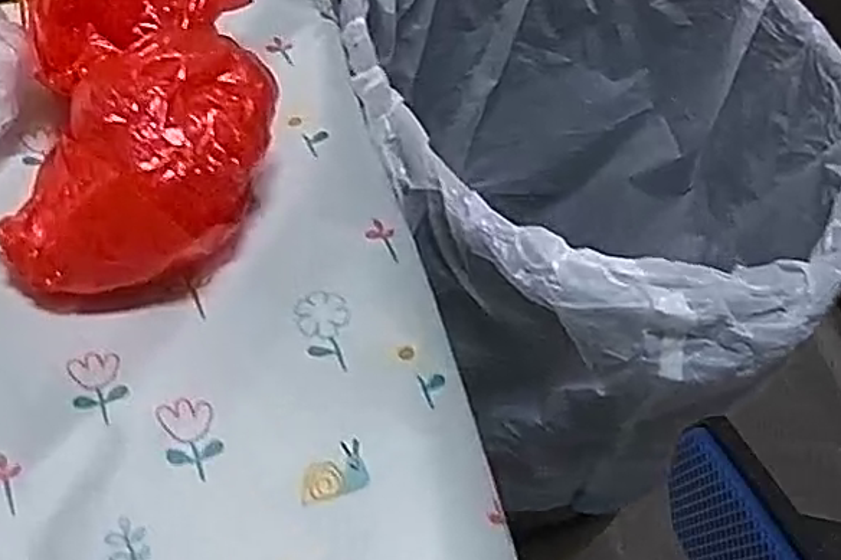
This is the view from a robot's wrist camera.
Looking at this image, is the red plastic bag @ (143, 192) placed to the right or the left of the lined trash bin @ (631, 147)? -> left
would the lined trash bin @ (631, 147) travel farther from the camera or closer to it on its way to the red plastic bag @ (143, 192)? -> closer
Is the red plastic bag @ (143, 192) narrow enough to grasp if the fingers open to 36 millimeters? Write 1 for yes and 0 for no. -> 0
